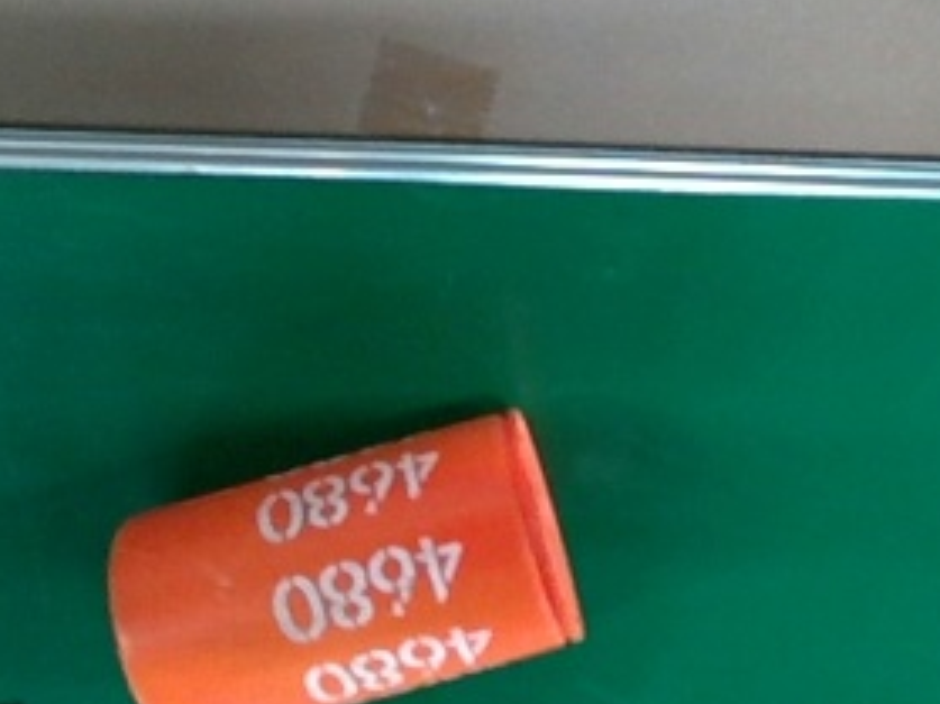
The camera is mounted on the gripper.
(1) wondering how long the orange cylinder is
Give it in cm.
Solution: 8.2 centimetres
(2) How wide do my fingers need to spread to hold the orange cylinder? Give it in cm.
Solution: 4.5 centimetres
